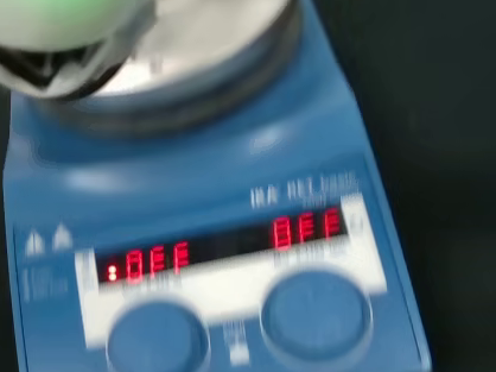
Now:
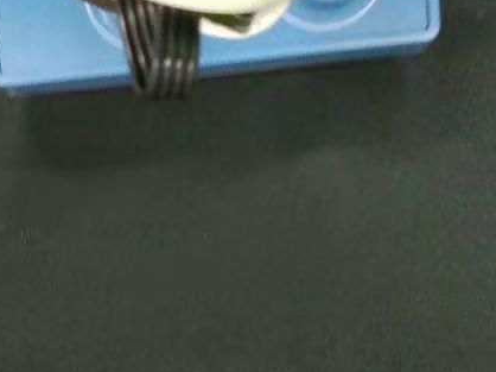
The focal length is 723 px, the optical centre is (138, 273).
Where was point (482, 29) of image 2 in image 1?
[465, 343]
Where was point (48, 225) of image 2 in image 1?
out of view
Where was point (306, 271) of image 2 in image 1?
out of view
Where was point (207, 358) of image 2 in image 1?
out of view
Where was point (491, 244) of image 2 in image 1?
out of view
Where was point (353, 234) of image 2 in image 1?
out of view
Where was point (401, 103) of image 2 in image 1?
out of view
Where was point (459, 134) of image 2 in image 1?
out of view
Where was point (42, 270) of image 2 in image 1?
out of view
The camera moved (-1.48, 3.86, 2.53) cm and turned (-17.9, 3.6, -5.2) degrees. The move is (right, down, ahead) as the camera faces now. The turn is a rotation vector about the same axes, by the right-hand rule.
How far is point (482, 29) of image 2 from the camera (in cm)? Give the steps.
Same point in image 1: (465, 343)
Lens distortion: small
Without the rotation = (465, 343) rotated by (17.9, -3.6, 5.2) degrees = (418, 143)
Disparity in y = 143 - 29 = 114 px
Pixels from centre = 143 - 273 = -130 px
Depth = (focal length * move down - pixels from centre * move ahead) / disparity = (723 * 3.86 - (-130) * 2.53) / 114 = (2790.78 - (-328.9)) / 114 = 3119.68 / 114 = 27.4 cm
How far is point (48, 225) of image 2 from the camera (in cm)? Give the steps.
Same point in image 1: out of view, so can't triangulate
Depth: about 27.7 cm
